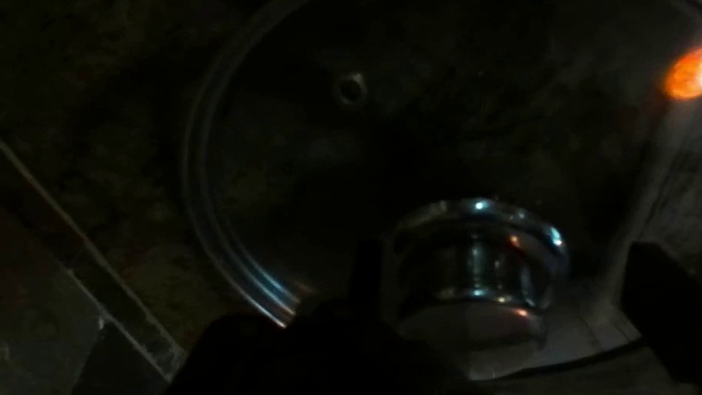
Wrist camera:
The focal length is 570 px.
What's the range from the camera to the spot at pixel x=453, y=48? 156 millimeters
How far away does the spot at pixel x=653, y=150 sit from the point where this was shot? 170 millimeters
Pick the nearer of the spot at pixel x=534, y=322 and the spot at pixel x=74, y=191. The spot at pixel x=534, y=322
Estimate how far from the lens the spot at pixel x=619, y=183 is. 181 millimeters
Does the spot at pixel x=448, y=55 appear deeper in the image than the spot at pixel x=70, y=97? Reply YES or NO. NO
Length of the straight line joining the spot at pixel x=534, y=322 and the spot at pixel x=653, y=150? 66 millimeters
